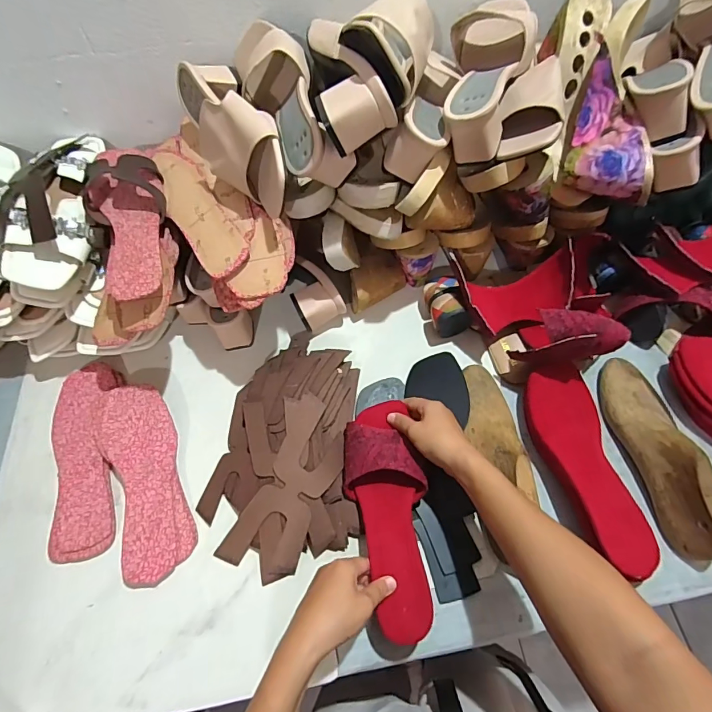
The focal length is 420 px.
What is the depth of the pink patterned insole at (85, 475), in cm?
54.6
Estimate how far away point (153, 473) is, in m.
0.51
